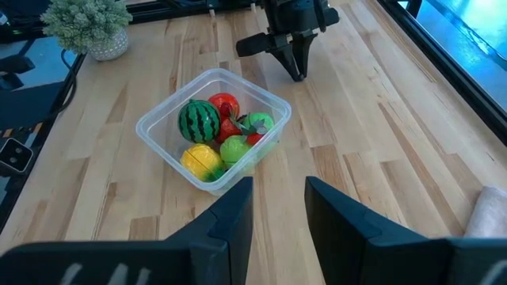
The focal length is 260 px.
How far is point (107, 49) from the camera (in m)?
0.575
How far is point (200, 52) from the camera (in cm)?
59.6
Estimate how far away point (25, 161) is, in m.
0.421
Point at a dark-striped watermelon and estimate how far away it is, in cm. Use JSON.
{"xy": [198, 117], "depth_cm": 36.9}
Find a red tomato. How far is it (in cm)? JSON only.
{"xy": [224, 101], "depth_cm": 39.8}
